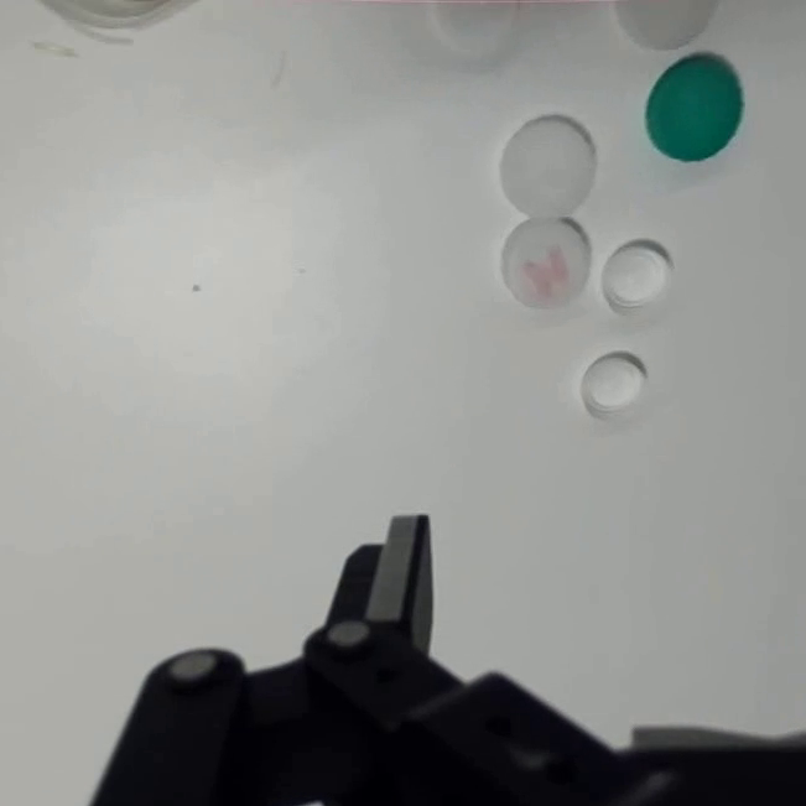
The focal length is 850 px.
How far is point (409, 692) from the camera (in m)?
0.102
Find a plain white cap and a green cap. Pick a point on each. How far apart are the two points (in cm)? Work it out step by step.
Plain white cap: pixel (549, 165), depth ≈ 36.0 cm
Green cap: pixel (693, 109), depth ≈ 35.3 cm
Offset in the image plane ≈ 6.3 cm
Depth offset = 36.0 - 35.3 = 0.7 cm
Distance = sqrt(offset in the image plane^2 + depth offset^2) = sqrt(6.3^2 + 0.7^2) = 6.3 cm
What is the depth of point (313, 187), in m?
0.350
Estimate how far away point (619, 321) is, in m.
0.402
